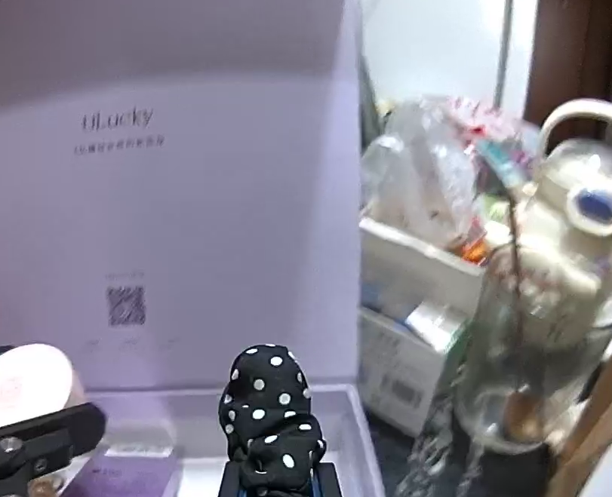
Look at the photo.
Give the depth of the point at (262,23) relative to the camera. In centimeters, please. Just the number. 20.3
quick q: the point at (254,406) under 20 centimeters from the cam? yes
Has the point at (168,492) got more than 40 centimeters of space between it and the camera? no
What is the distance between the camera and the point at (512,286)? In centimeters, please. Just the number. 26.3
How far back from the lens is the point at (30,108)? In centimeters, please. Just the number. 19.4
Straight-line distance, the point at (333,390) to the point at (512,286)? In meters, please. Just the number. 0.129
